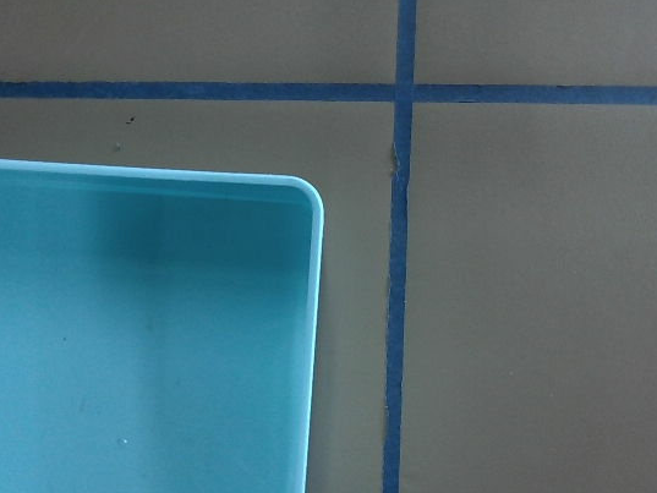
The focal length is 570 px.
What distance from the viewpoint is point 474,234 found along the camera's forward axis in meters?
0.33

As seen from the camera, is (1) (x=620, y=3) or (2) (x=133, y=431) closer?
(1) (x=620, y=3)

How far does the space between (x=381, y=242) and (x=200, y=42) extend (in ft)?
0.52

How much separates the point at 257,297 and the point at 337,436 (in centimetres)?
9.6

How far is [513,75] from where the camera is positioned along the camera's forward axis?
0.32 meters

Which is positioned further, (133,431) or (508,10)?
(133,431)

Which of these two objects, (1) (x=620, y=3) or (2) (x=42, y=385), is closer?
(1) (x=620, y=3)

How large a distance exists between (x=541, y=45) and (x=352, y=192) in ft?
0.44

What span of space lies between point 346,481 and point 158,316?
15.1 centimetres

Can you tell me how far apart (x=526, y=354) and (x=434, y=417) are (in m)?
0.07

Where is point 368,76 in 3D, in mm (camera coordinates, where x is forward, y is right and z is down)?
(325, 23, -98)

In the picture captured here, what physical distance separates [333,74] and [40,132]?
0.18 metres

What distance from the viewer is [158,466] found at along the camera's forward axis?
0.35 meters

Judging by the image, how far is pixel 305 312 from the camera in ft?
1.10

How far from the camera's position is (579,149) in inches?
12.58

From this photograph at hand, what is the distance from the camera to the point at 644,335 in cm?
32.4

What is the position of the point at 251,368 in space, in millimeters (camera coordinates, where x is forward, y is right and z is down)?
(340, -46, 73)

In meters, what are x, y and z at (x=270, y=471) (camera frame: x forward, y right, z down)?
(0.343, -0.035, 0.137)

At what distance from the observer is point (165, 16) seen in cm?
33.1

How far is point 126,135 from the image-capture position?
1.106 ft

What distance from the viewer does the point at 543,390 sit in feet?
1.08
